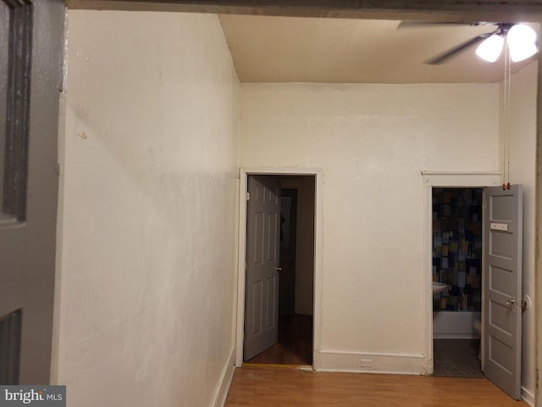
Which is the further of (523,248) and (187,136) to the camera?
(523,248)

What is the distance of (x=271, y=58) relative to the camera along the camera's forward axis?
314 cm

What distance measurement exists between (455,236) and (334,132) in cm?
244

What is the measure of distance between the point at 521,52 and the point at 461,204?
2736 millimetres

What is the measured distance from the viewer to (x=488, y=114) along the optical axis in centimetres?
362

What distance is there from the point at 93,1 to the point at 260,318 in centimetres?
387

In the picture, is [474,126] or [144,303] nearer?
[144,303]

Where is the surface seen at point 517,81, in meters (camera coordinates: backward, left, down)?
(-3.32, -2.38, -1.17)

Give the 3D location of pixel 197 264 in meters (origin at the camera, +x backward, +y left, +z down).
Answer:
(-1.99, 0.42, 0.35)

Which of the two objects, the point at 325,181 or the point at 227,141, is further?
the point at 325,181

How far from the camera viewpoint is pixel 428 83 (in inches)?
144

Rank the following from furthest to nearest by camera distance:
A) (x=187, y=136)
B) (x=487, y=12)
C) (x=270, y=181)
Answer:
(x=270, y=181) > (x=187, y=136) > (x=487, y=12)

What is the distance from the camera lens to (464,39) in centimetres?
269

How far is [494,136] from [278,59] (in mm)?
2396

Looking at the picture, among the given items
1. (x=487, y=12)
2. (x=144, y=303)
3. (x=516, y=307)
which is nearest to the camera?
(x=487, y=12)

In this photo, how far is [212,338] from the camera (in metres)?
2.49

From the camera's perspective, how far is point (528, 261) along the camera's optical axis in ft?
10.2

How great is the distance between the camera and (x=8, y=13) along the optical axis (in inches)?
18.0

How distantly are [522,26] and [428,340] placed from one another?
2921 millimetres

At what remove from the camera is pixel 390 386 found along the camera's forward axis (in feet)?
11.0

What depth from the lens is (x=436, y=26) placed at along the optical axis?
2.45 metres

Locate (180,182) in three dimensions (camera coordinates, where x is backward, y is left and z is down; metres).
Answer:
(-1.62, 0.42, -0.10)

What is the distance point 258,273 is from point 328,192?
1248 millimetres
